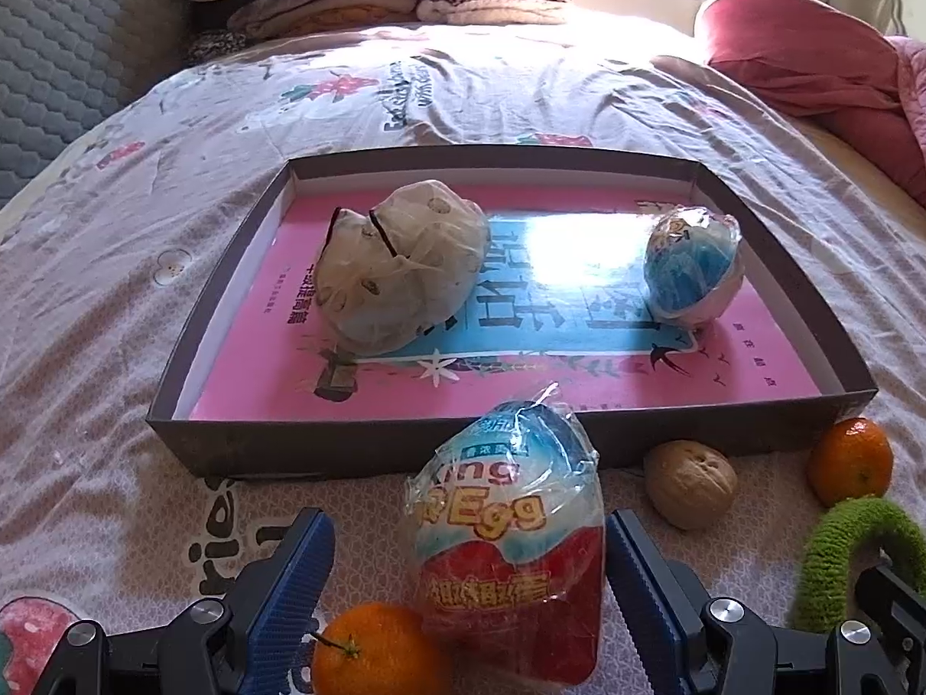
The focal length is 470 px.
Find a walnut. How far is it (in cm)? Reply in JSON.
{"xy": [690, 484], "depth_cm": 13.9}
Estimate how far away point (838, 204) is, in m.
0.340
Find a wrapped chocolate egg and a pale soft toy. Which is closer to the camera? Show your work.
Wrapped chocolate egg: pixel (511, 549), depth ≈ 9.8 cm
Pale soft toy: pixel (404, 265), depth ≈ 19.4 cm
Depths: 9.8 < 19.4
Closer to the camera: wrapped chocolate egg
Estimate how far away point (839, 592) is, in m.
0.108
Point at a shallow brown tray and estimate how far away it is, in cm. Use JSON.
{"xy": [373, 445], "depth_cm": 15.1}
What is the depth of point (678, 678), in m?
0.063
